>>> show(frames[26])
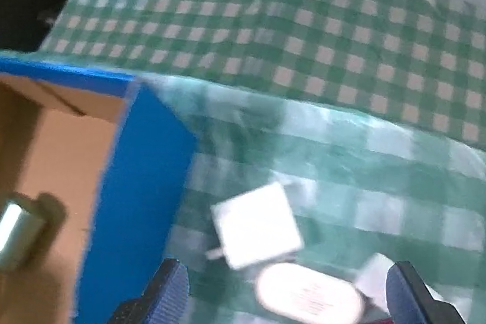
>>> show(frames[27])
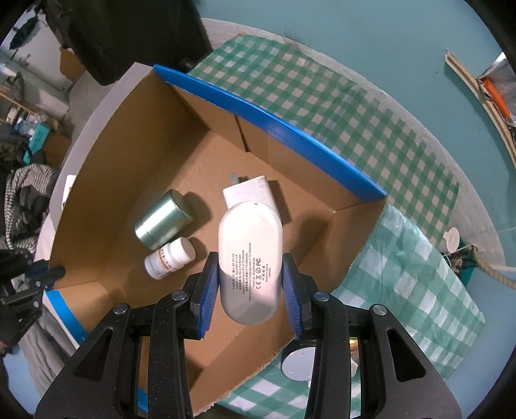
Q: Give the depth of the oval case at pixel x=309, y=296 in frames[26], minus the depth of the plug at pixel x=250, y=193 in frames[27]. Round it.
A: 3 cm.
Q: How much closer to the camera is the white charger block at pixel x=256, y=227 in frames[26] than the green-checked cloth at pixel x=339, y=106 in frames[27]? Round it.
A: 30 cm.
